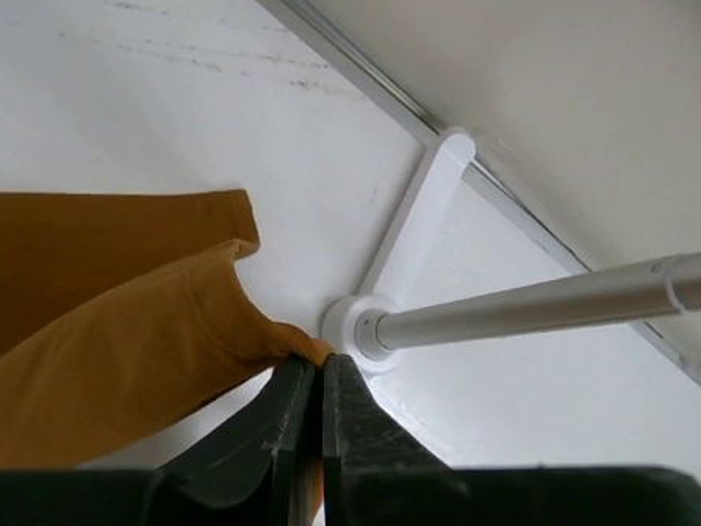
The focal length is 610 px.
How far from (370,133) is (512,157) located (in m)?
0.127

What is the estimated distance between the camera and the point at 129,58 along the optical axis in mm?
414

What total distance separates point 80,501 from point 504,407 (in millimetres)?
493

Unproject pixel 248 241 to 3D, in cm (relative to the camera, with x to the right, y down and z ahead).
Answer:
(-7.0, -1.4, 41.7)

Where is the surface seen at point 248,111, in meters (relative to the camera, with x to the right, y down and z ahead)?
(-0.074, -0.108, 0.445)

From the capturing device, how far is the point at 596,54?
409 millimetres

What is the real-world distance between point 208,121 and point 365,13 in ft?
0.496

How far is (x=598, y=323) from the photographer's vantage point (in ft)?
0.847

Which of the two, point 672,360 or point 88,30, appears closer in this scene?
point 88,30

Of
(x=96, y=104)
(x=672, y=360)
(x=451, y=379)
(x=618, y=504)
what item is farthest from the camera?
(x=672, y=360)

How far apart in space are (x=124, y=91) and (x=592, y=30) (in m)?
0.306

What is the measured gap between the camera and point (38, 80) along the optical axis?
15.13 inches

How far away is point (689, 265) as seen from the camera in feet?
0.717

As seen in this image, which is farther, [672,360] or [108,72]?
[672,360]

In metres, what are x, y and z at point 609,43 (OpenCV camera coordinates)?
(0.166, -0.140, 0.399)

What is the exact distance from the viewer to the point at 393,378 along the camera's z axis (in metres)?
0.453

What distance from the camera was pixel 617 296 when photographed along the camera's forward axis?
243 mm

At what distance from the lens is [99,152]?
0.392m

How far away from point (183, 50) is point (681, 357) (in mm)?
534

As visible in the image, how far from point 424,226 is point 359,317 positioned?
0.097 meters

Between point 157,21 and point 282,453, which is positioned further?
point 157,21

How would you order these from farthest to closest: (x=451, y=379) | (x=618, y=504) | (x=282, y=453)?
(x=451, y=379)
(x=282, y=453)
(x=618, y=504)

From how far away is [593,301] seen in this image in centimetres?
25.4
